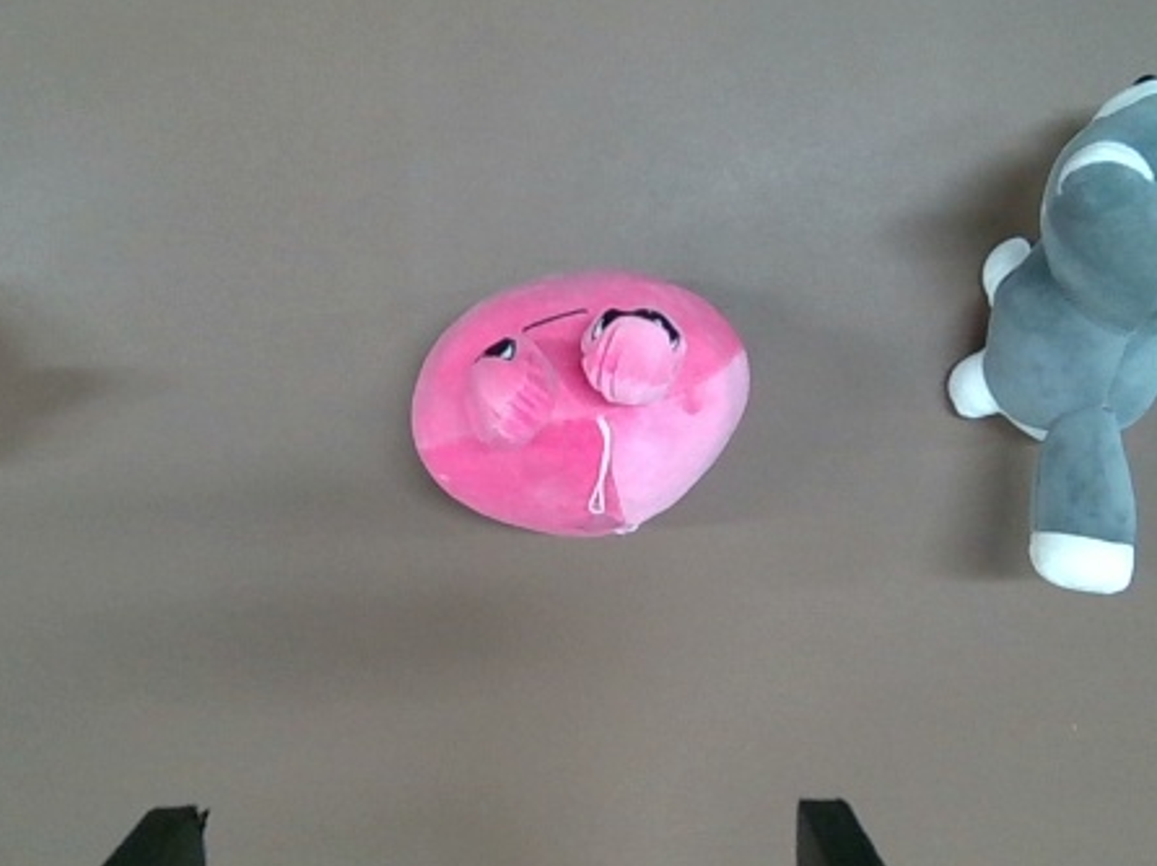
Prompt: How wide does the pink toy at column 582, row 397 measure? (in m)
Response: 0.181m

